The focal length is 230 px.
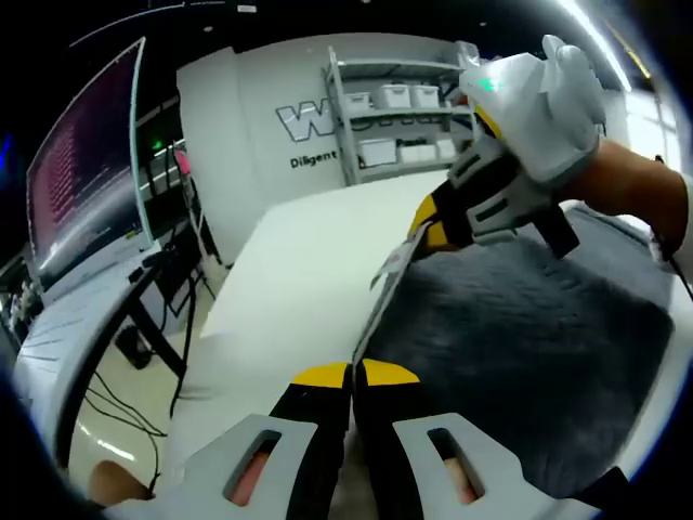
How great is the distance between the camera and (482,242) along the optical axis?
14.7cm

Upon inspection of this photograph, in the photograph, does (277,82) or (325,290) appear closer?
(325,290)

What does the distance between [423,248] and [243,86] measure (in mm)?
2772

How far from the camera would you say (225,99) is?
169.3 cm

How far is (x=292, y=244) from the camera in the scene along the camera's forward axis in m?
0.460

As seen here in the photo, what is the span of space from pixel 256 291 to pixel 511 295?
32.7 centimetres

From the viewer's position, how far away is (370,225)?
0.465 meters

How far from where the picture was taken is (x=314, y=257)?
38.2 centimetres

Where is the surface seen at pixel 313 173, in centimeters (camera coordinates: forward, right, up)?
(245.1, -42.1, 97.1)

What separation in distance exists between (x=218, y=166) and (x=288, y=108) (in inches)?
38.50

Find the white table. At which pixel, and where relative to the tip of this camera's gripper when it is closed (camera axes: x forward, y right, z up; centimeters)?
[314,271], offset (21.1, -5.1, 3.4)

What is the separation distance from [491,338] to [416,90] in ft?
7.808

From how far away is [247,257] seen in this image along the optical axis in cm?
45.5

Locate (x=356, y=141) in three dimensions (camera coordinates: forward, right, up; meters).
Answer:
(2.413, 0.068, 1.367)

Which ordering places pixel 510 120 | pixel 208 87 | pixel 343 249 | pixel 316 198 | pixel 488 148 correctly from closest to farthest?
pixel 510 120, pixel 488 148, pixel 343 249, pixel 316 198, pixel 208 87

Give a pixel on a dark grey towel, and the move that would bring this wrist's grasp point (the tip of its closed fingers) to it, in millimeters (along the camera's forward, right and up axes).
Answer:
[520, 336], offset (25, 147, -14)

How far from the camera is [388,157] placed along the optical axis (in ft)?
7.364

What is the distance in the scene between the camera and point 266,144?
2.158 metres

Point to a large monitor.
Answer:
(92,173)

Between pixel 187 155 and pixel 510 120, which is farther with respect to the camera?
pixel 187 155
